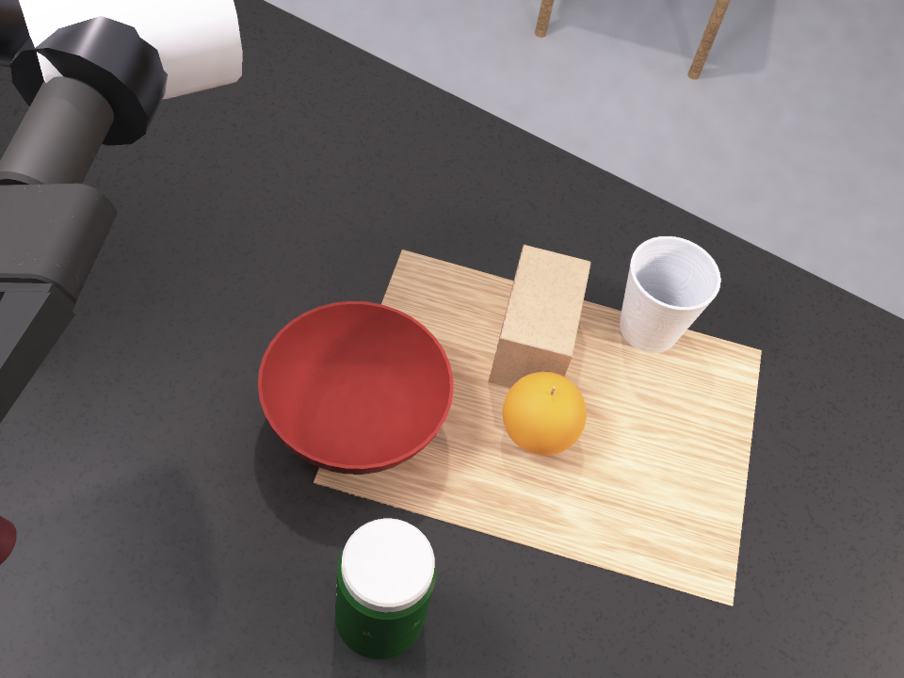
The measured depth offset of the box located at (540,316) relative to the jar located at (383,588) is 19.6 cm.
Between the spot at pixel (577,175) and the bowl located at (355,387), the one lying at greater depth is the spot at pixel (577,175).
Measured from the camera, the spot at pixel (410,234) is 104.2 cm away.
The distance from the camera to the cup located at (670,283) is 99.5 cm.
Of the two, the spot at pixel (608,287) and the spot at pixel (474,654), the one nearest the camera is the spot at pixel (474,654).
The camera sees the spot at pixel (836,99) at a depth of 249.1 cm.
